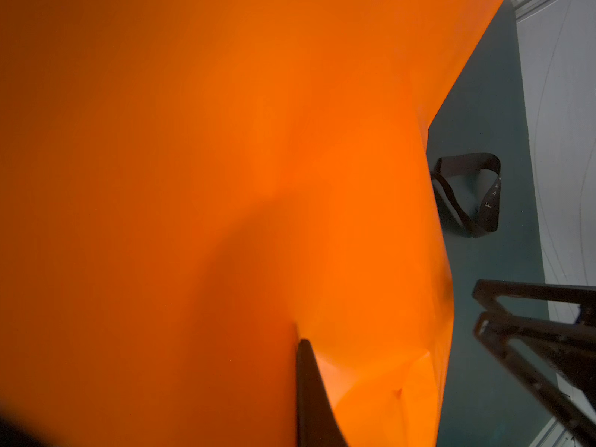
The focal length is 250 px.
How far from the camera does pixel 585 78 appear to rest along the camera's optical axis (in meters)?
0.427

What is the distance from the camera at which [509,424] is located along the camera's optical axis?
1.218 ft

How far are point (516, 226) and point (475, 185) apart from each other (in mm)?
140

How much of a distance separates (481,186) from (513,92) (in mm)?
215

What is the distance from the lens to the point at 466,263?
33.0 cm

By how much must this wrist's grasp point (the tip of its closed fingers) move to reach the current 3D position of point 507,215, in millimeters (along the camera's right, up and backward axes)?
(329, 60, -302)

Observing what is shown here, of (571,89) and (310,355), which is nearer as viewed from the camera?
(310,355)

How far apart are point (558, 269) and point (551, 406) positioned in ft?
1.575

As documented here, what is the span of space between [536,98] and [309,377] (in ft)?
2.153

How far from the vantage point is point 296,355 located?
0.286 ft

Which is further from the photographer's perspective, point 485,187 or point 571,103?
point 571,103

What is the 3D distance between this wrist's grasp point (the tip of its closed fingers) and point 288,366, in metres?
0.010

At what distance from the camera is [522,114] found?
1.479 ft

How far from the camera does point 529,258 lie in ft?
1.423

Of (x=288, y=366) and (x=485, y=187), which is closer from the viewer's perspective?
(x=288, y=366)

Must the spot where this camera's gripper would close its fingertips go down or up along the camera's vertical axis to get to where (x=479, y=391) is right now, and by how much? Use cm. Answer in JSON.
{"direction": "down", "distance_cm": 15.6}

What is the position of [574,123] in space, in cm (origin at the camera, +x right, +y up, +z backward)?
(48.3, 16.4, -44.0)

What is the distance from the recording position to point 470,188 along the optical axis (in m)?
0.345

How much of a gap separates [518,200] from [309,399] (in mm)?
514

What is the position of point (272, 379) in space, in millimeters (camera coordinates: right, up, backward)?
(-16, -90, -159)

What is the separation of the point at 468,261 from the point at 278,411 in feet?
1.151

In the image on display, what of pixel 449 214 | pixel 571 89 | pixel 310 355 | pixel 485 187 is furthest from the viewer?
pixel 571 89

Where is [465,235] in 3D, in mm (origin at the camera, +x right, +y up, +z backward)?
(219, -14, -333)

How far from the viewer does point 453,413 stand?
12.10 inches

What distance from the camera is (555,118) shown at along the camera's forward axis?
1.502 feet

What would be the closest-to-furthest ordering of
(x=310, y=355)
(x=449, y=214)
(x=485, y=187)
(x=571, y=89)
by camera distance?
(x=310, y=355)
(x=449, y=214)
(x=485, y=187)
(x=571, y=89)
